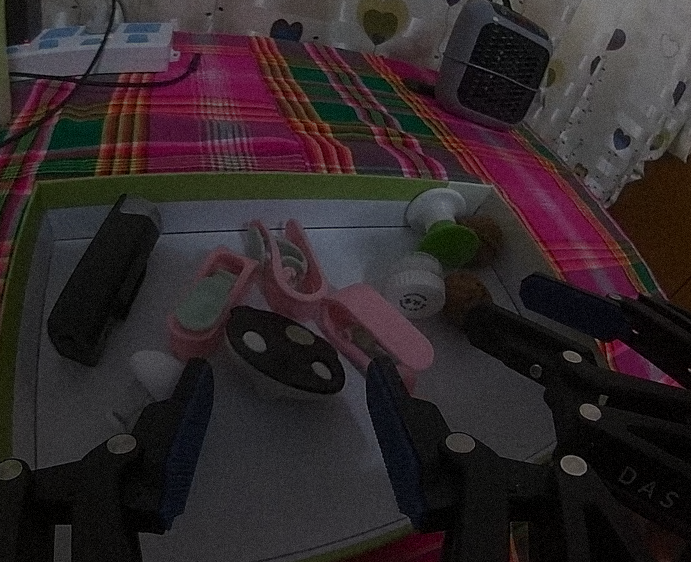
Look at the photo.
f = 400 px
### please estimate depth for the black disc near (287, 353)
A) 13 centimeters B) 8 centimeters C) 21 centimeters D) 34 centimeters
A)

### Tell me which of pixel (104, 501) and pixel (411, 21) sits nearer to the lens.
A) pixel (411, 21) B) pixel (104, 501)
B)

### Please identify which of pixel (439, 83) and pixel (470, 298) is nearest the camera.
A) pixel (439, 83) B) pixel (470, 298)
B)

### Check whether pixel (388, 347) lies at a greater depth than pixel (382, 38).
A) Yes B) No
B)

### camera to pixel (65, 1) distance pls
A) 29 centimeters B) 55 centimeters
A)

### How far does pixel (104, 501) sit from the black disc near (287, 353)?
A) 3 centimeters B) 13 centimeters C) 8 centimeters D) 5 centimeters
C)

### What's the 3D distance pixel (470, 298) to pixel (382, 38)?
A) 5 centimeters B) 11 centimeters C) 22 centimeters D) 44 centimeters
D)

